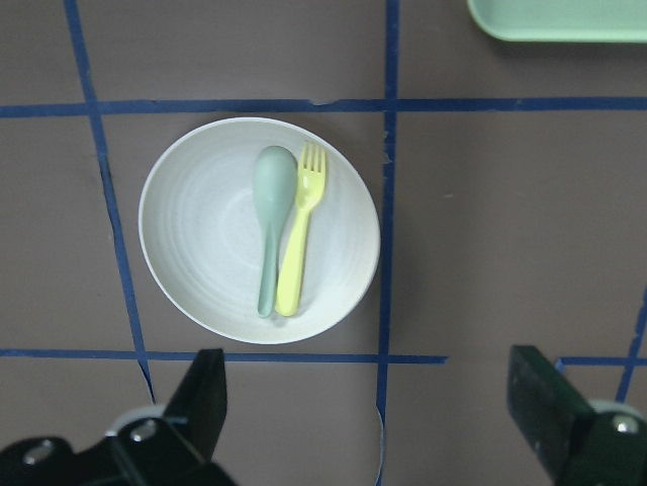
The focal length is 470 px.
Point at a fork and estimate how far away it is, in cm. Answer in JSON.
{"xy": [310, 171], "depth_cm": 37.9}
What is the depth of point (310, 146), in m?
0.376
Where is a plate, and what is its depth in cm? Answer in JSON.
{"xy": [200, 242], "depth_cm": 41.4}
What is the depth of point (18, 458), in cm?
9.0
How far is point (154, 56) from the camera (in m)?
0.360
